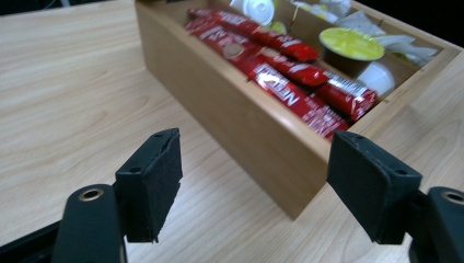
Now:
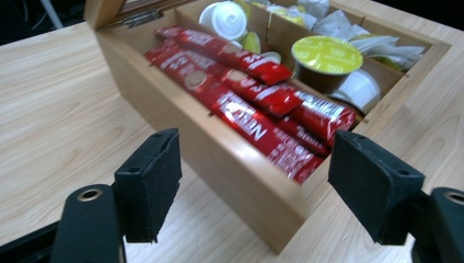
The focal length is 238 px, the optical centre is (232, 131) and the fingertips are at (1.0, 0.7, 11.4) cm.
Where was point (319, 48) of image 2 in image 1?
[344, 37]
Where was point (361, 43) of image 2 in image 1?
[380, 40]
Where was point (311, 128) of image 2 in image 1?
[336, 104]
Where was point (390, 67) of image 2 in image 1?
[406, 62]
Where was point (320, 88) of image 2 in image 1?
[344, 70]
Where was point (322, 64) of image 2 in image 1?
[348, 50]
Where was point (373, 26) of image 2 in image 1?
[391, 28]
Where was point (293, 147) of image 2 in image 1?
[322, 115]
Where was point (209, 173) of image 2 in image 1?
[233, 140]
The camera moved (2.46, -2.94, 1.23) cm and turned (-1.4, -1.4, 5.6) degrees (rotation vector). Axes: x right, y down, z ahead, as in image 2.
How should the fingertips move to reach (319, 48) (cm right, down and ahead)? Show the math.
Match in image 1: (344, 37)
Lens distortion: small
With the camera's turn undone = (344, 37) rotated by (1.4, 1.4, -5.6) degrees = (342, 18)
Disparity in y = 18 - 48 = -30 px
Pixels from centre = 18 - 131 = -113 px
Depth = (focal length * move down - pixels from centre * move ahead) / disparity = (238 * (-2.94) - (-113) * 1.23) / (-30) = (-699.72 - (-138.99)) / (-30) = -560.73 / (-30) = 18.7 cm
Right of the camera = (x - centre x) * depth / focal length = (319 - 232) * 18.7 / 238 = 6.8 cm
Down from the camera = (y - centre y) * depth / focal length = (48 - 131) * 18.7 / 238 = -6.5 cm
From the fingertips = (right, down, depth) - fingertips = (6.8, -6.5, 18.7) - (1.0, 0.7, 11.4) = (5.8, -7.2, 7.3) cm
Is that point where the fingertips would close? no
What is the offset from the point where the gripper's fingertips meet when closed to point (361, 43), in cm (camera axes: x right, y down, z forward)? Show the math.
Match in image 1: (380, 40)
Lens distortion: small
With the camera's turn undone = (380, 40) rotated by (1.4, 1.4, -5.6) degrees = (380, 17)
Disparity in y = 17 - 43 = -26 px
Pixels from centre = 17 - 131 = -114 px
Depth = (focal length * move down - pixels from centre * move ahead) / disparity = (238 * (-2.94) - (-114) * 1.23) / (-26) = (-699.72 - (-140.22)) / (-26) = -559.5 / (-26) = 21.5 cm
Right of the camera ~ 11.8 cm
Down from the camera ~ -8.1 cm
From the fingertips = (right, down, depth) - fingertips = (11.8, -8.1, 21.5) - (1.0, 0.7, 11.4) = (10.8, -8.8, 10.1) cm
Is that point where the fingertips would close? no
